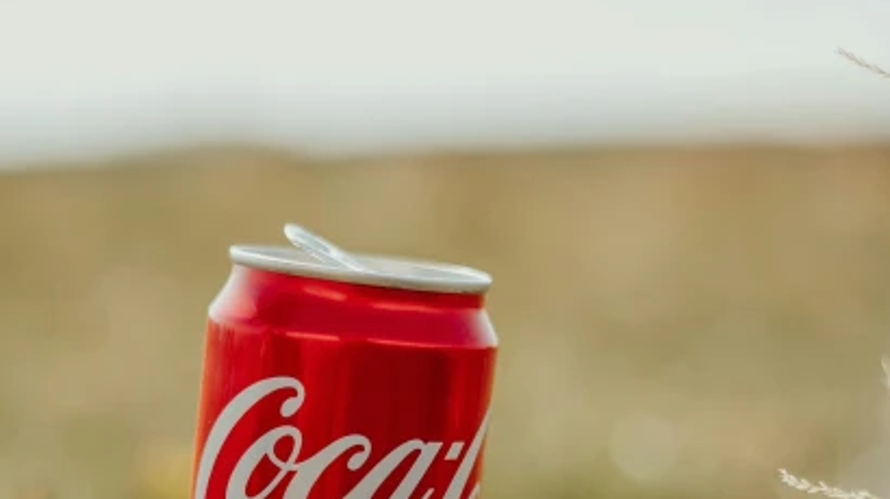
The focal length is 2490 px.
**Question:** Looking at this picture, how long is the can lid? No need to be exact. Reply in plain English.
**Answer:** around 53mm

**Question:** Say the depth of the can lid. No need to be exact. Reply in plain English.
**Answer:** Roughly 525mm from the viewpoint.

